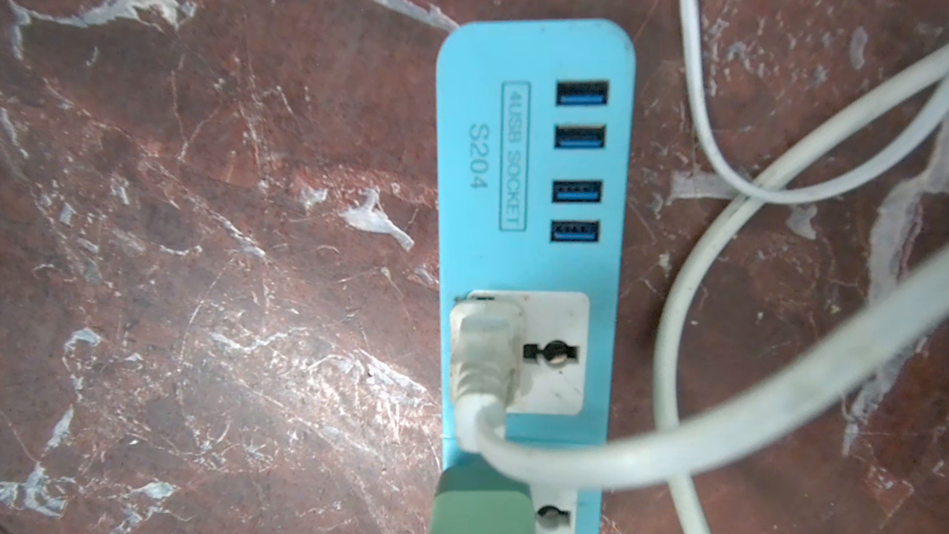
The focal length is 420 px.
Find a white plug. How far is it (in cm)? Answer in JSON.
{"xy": [483, 348], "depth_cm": 11.3}
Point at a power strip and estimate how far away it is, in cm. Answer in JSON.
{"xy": [472, 230], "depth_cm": 11.4}
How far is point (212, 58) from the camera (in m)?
0.137
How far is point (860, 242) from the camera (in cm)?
13.6
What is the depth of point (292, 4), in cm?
13.2
